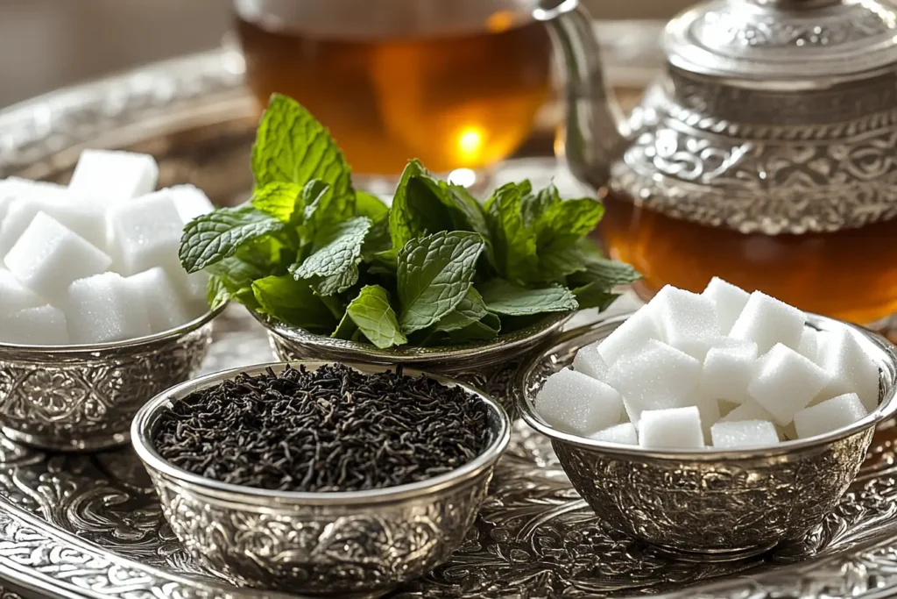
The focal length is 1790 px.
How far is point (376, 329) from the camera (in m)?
0.425
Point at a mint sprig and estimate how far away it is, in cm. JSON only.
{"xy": [395, 250], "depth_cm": 44.3}
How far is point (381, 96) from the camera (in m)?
0.571
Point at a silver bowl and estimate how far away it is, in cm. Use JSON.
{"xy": [441, 361], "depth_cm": 43.5}
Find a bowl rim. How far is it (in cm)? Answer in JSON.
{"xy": [311, 497], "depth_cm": 37.8}
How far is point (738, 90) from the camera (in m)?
0.496
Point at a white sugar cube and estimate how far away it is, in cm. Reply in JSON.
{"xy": [655, 379], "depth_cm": 40.5}
